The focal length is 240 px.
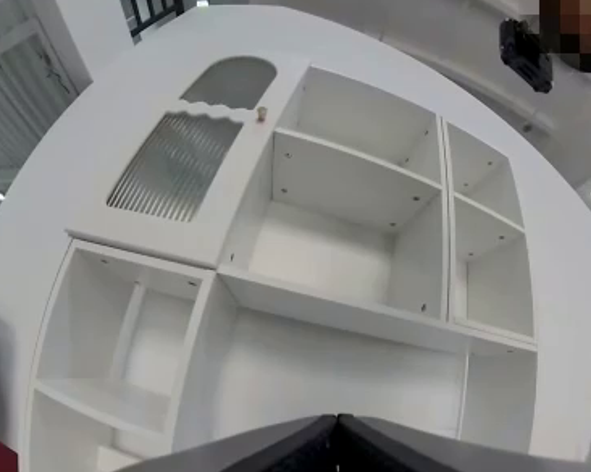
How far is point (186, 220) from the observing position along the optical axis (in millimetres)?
383

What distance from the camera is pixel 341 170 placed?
1.838 ft

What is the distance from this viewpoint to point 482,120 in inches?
47.51

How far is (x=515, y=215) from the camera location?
0.54m

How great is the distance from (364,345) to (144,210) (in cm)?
59.1

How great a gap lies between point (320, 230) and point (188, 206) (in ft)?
1.28

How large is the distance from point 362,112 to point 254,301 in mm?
641

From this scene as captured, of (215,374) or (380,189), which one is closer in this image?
(215,374)

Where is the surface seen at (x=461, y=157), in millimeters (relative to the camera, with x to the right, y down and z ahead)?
(533, -289, 714)

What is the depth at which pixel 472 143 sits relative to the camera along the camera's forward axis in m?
0.66

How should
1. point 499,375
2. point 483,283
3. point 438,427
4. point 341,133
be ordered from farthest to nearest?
point 341,133 → point 483,283 → point 438,427 → point 499,375

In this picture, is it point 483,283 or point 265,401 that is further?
point 483,283

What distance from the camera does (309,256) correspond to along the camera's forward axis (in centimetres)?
65.8

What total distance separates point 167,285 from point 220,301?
13.6cm

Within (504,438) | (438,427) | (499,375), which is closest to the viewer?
(504,438)

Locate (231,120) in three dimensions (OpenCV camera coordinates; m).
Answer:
(-0.131, -0.238, 0.502)

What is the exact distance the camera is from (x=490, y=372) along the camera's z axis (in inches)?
17.80

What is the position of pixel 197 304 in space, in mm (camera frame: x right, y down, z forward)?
(-142, 93, 333)

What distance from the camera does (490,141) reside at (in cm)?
109.9

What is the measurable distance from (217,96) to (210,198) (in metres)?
0.29

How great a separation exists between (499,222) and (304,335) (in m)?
0.60

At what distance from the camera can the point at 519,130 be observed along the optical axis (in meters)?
3.38
